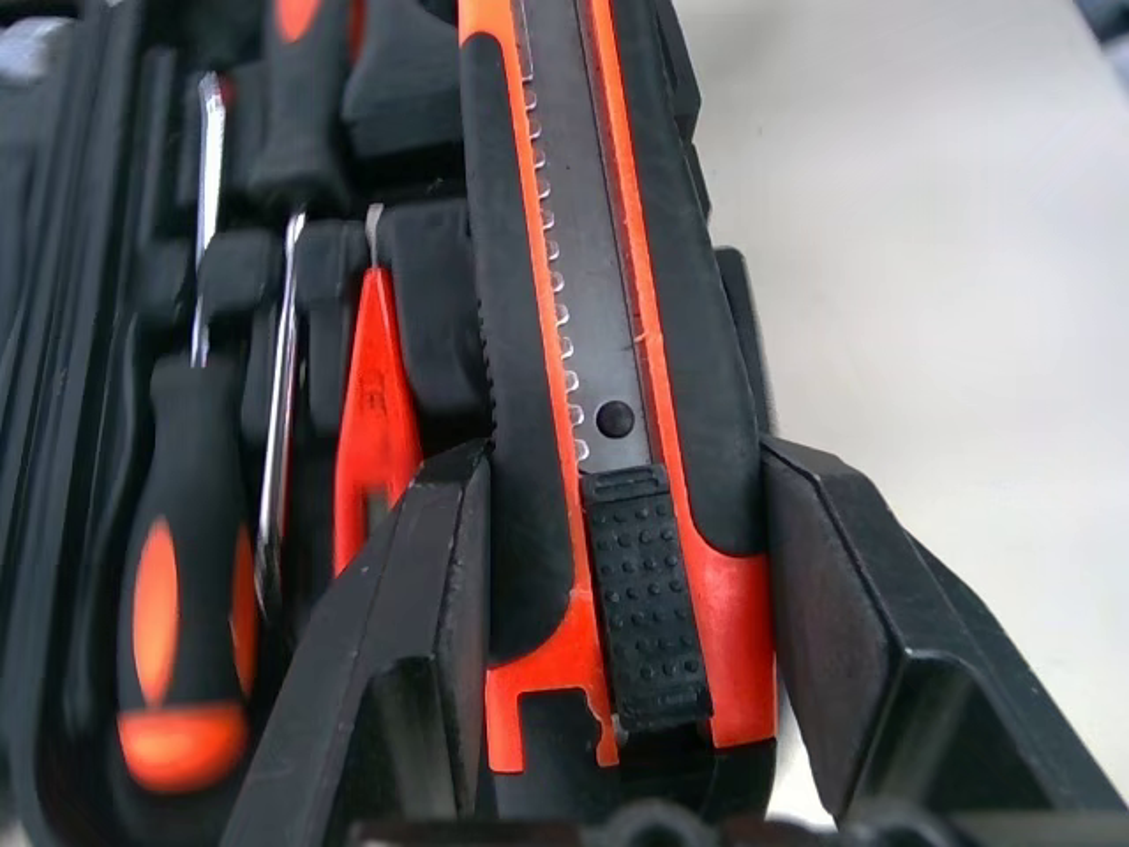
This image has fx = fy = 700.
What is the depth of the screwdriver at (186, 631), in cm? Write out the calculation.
Physical size ≈ 8.5 cm
Edges: (186, 359), (186, 791)
Size in the image = 791 - 359 = 432 px
Depth = focal length · physical size / size in the image = 700 · 8.5 / 432 = 13.8 cm
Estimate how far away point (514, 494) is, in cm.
10.0
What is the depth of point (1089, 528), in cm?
13.4
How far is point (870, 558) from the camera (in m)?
0.069
